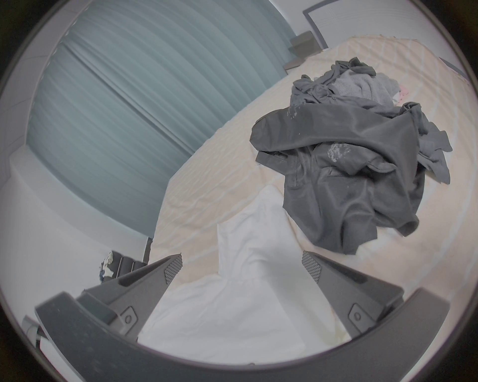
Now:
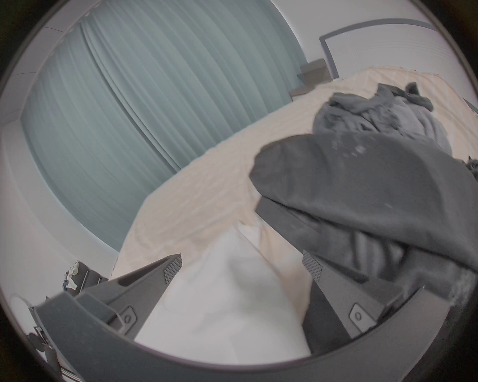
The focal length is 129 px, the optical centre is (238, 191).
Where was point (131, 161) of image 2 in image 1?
[149, 152]
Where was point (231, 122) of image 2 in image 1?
[234, 103]
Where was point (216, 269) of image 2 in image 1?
[236, 195]
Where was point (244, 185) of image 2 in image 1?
[248, 149]
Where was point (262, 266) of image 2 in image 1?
[261, 184]
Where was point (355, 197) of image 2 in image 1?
[292, 136]
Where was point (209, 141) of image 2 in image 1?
[215, 123]
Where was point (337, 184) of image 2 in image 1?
[287, 133]
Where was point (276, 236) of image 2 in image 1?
[267, 169]
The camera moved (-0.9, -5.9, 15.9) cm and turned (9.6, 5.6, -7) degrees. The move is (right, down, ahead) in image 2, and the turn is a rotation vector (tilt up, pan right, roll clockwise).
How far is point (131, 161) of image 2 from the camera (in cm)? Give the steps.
Match in image 1: (149, 152)
Lens distortion: too large to triangulate
Depth ≈ 96.7 cm
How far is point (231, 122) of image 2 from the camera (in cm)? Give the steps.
Match in image 1: (234, 103)
Lens distortion: too large to triangulate
Depth ≈ 105.4 cm
